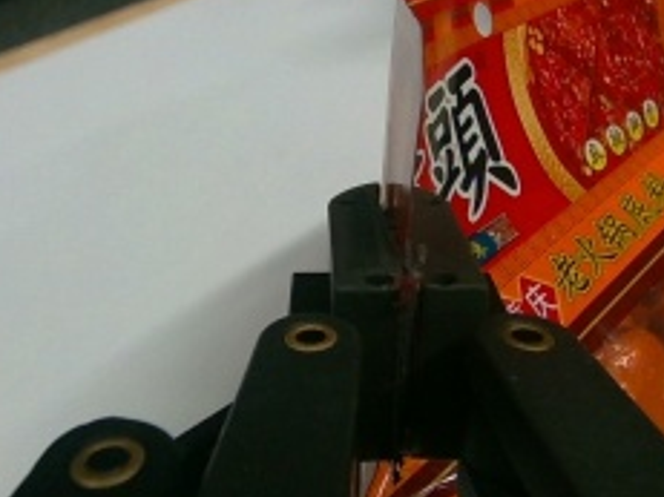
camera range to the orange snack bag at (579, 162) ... 15.5 cm
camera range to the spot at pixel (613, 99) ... 16.8 cm
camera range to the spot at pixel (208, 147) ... 31.7 cm
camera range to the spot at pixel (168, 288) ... 26.1 cm
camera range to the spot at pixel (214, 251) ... 27.4 cm
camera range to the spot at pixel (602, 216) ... 15.4 cm
